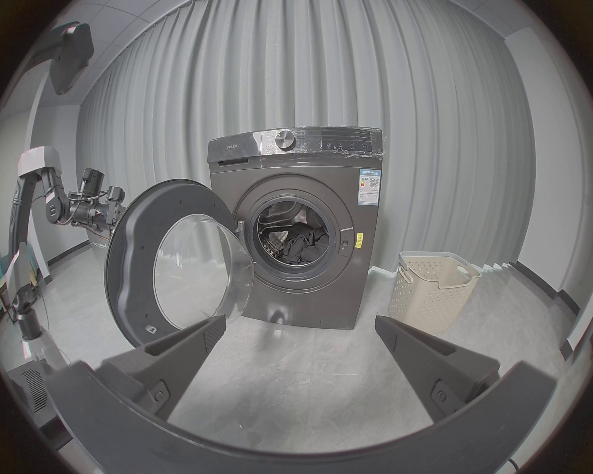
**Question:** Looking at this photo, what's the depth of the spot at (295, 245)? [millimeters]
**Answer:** I'd estimate 728mm.

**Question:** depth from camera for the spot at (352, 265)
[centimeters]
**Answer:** 55.5cm.

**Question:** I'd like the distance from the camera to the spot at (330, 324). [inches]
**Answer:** Close to 26.7in.

